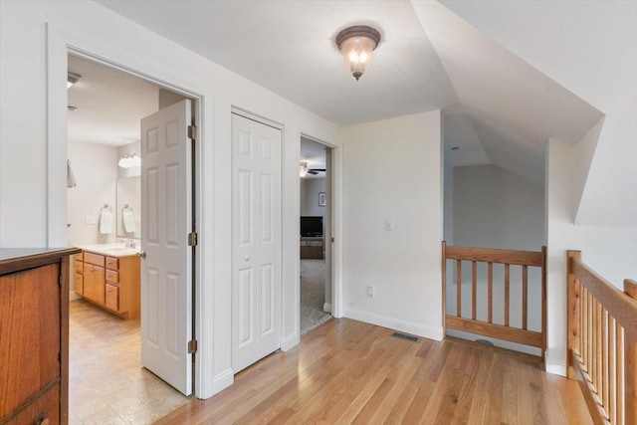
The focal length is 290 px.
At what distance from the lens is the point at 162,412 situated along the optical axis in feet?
5.97

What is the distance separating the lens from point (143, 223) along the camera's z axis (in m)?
2.30

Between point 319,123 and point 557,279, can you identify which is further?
point 319,123

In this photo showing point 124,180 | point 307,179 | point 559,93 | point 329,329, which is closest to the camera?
point 559,93

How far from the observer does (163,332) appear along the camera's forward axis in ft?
6.99

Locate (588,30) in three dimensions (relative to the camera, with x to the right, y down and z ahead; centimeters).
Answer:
(103, -70, 111)

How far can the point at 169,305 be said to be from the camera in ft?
6.84

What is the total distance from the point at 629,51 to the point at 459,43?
0.66 meters

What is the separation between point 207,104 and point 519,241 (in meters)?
5.43

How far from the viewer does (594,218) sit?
6.93 ft

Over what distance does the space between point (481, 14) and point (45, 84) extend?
1.90 metres

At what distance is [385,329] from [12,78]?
10.8 feet

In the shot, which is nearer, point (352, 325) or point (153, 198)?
point (153, 198)

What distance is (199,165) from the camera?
1.96 m

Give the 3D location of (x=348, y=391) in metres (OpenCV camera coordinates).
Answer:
(0.21, 1.27, 2.04)

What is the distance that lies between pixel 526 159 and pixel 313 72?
118 inches

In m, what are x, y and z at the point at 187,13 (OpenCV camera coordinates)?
(-0.69, -1.05, 1.53)

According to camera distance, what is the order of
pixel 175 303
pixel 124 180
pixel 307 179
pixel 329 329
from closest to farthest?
1. pixel 175 303
2. pixel 329 329
3. pixel 124 180
4. pixel 307 179

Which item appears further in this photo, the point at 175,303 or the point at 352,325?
the point at 352,325

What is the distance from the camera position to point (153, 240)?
7.21ft

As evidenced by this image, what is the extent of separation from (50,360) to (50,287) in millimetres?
251

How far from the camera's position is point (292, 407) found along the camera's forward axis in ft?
6.15

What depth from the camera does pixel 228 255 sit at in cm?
212
